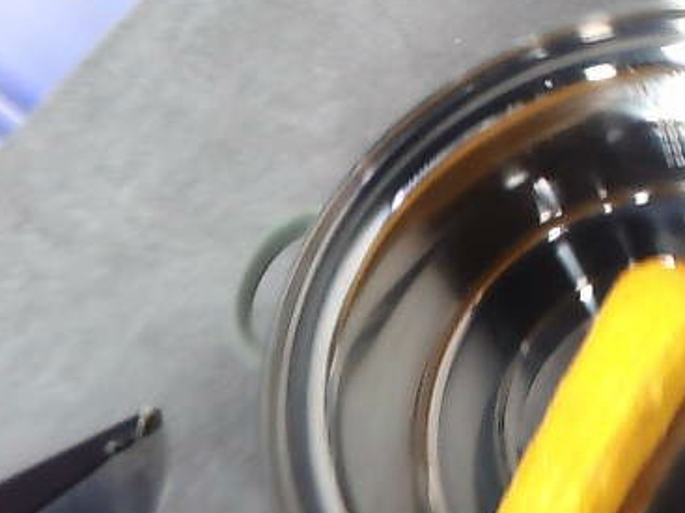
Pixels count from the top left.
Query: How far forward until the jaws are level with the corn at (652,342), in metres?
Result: 0.146 metres.
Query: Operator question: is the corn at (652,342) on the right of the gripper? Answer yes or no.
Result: Yes.
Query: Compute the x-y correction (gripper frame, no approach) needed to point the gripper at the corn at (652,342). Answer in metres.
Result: Right: 0.064 metres, down: 0.056 metres.
